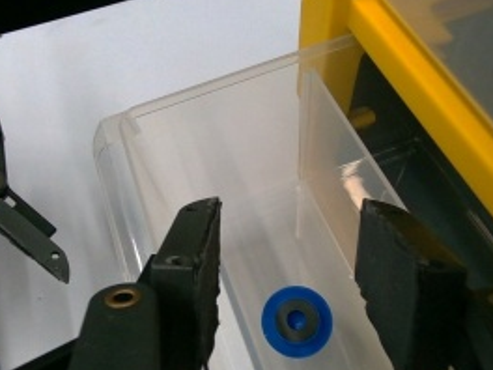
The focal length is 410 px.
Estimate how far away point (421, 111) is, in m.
0.123
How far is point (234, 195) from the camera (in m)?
0.220
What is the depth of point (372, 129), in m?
0.215
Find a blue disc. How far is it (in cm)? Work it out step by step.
Pixel: (295, 316)
Opposite edges: (271, 296), (321, 346)
Apparent span = sqrt((321 - 271)^2 + (346 - 296)^2) = 71 px
Physical span ≈ 2.9 cm
Depth = focal length * physical span / apparent span = 410 * 2.9 / 71 = 16.7 cm
